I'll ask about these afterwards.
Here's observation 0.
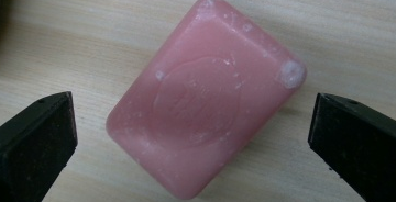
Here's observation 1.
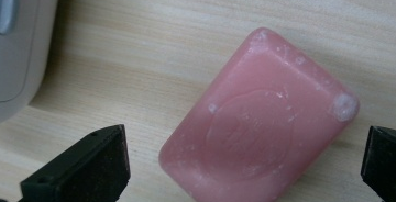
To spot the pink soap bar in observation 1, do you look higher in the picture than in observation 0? no
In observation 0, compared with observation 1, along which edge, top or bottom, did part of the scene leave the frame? top
